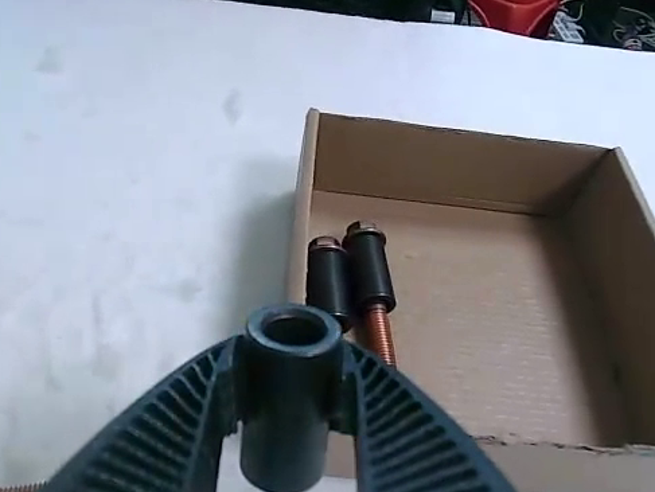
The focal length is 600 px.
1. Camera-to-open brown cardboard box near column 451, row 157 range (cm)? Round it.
30
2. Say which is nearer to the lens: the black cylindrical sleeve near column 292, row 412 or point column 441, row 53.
black cylindrical sleeve near column 292, row 412
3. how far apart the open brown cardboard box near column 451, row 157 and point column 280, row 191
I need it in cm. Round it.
9
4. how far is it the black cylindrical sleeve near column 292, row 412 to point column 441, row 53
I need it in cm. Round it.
36
